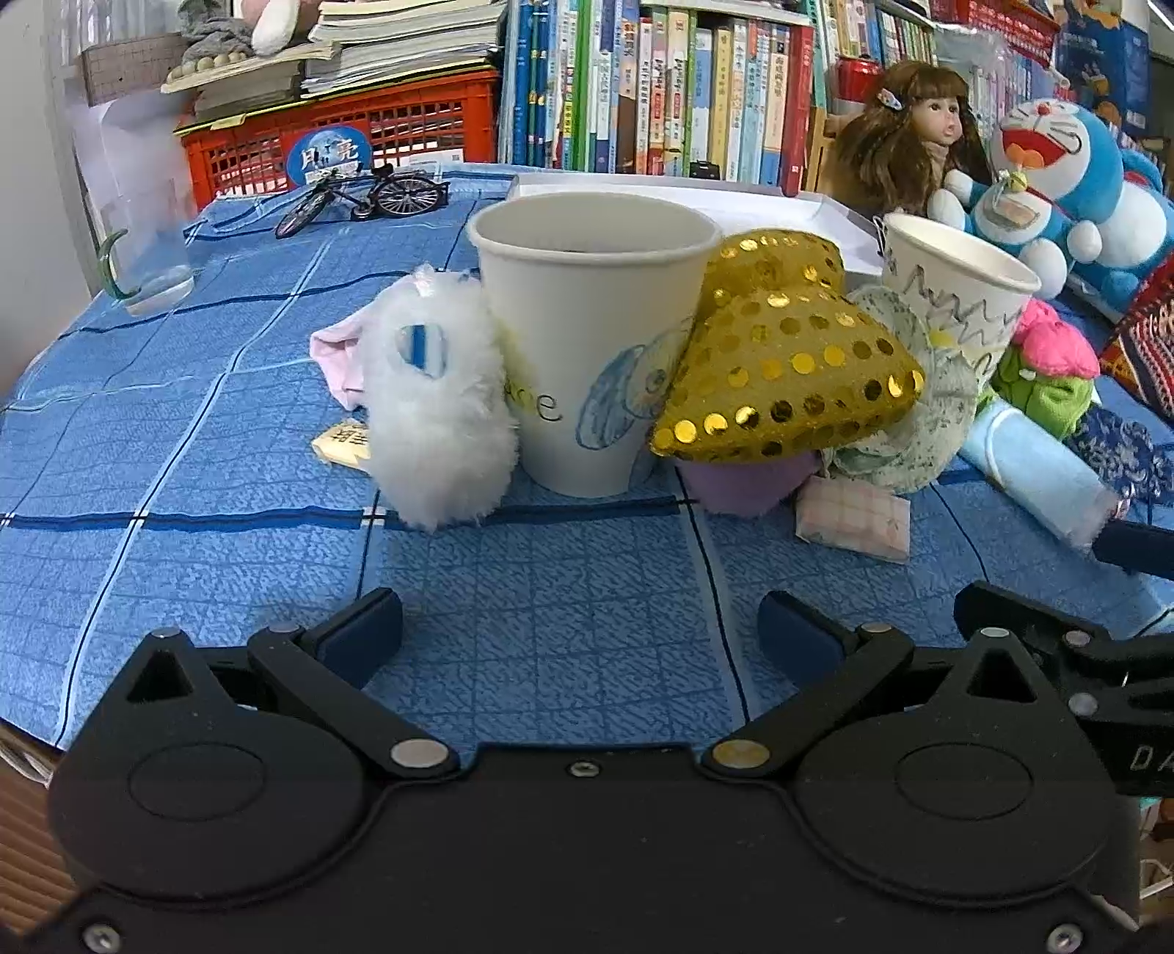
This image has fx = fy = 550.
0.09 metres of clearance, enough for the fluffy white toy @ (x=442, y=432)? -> Yes
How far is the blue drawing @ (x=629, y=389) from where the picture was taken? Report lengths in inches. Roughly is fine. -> 6 inches
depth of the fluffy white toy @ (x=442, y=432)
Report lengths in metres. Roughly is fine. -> 0.15 metres
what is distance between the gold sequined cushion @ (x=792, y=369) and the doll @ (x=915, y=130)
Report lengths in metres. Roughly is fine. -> 0.56 metres
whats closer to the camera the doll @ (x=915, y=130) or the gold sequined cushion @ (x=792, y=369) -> The gold sequined cushion
